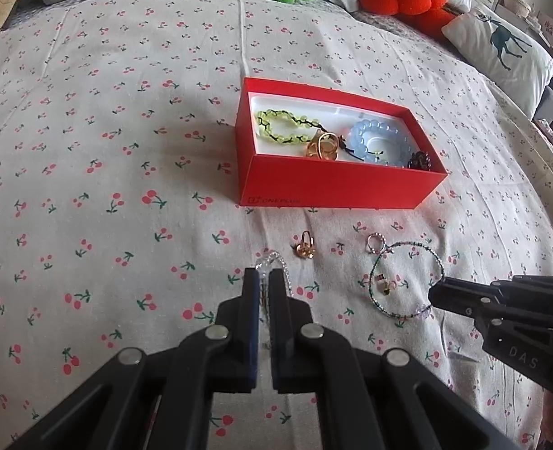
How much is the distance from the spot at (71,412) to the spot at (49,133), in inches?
10.6 inches

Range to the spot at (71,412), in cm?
It's roughly 4.1 centimetres from the lens.

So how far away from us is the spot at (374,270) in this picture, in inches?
8.3 inches or so.

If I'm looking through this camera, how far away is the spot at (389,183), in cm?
The spot at (389,183) sits about 21.3 centimetres away.

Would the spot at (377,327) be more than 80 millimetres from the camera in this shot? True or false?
True

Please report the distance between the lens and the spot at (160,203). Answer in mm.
Estimated at 186 millimetres.

